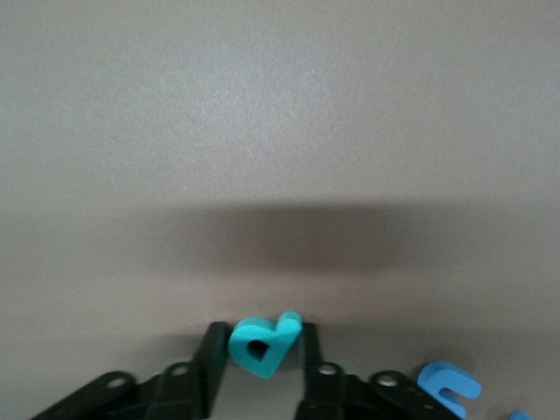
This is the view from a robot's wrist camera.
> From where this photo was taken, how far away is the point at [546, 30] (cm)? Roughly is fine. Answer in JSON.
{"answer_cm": 14}
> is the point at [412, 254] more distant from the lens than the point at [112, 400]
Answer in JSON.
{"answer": true}
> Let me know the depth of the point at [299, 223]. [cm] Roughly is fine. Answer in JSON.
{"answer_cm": 15}
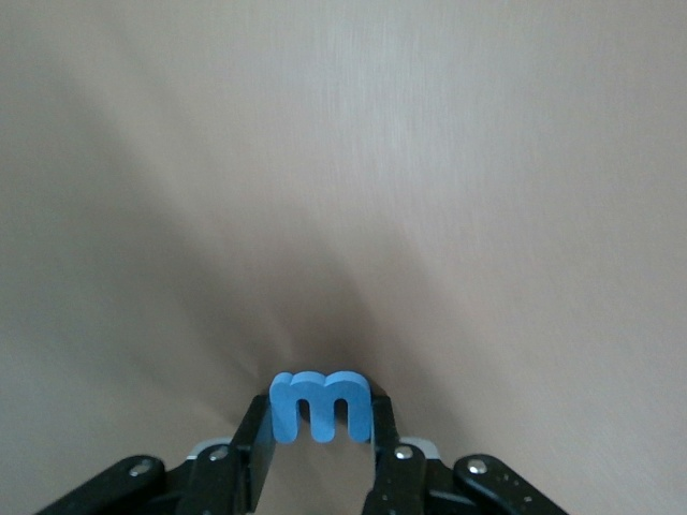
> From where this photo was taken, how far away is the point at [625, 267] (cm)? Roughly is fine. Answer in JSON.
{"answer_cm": 15}
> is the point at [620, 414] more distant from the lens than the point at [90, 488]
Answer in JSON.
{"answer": true}
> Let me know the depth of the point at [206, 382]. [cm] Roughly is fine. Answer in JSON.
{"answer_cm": 15}
